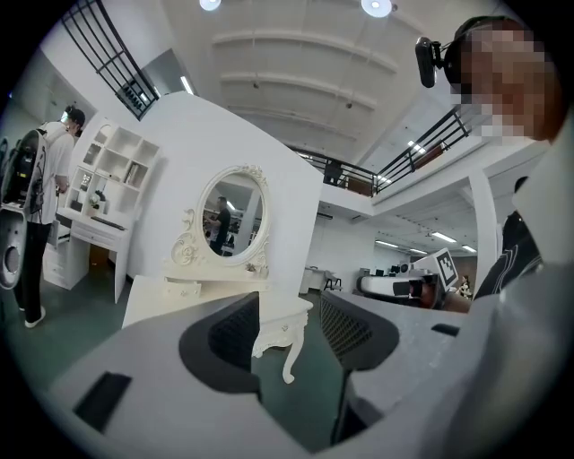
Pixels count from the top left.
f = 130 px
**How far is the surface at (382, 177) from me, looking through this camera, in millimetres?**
3194 mm

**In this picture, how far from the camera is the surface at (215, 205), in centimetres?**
76.5 cm

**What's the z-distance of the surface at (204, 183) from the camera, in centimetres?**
68.0 cm

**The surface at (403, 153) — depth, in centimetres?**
231.3 cm

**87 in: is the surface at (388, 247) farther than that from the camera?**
yes

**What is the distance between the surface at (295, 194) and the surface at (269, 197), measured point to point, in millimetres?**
331 mm

